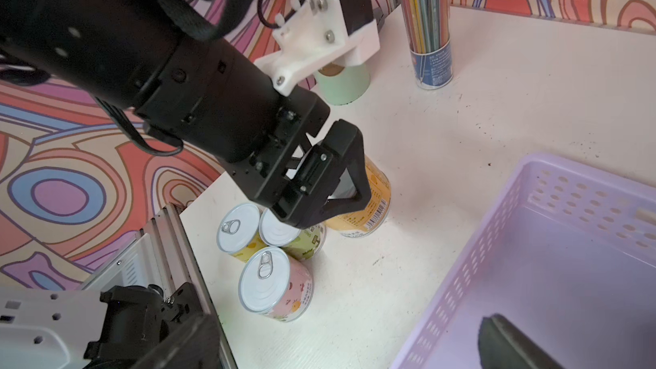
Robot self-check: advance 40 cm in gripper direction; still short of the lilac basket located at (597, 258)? no
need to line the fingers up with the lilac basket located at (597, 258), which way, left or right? Right, that's it.
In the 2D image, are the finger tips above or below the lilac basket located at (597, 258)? In the 2D image, the finger tips are below the lilac basket located at (597, 258).
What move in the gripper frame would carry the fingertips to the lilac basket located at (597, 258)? Shift 25.3 cm to the right, 10.8 cm down and 15.5 cm forward.
